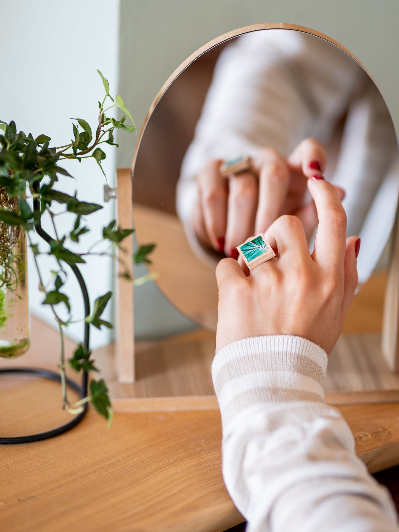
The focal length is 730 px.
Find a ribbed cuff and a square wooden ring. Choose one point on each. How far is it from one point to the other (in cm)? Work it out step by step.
Ribbed cuff: pixel (268, 372), depth ≈ 48.1 cm
Square wooden ring: pixel (256, 251), depth ≈ 53.5 cm
Offset in the image plane ≈ 8.1 cm
Depth offset = 53.5 - 48.1 = 5.4 cm
Distance = sqrt(offset in the image plane^2 + depth offset^2) = sqrt(8.1^2 + 5.4^2) = 9.7 cm
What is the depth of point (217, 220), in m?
0.681
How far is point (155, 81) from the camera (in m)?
0.635
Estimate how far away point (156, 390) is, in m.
0.642
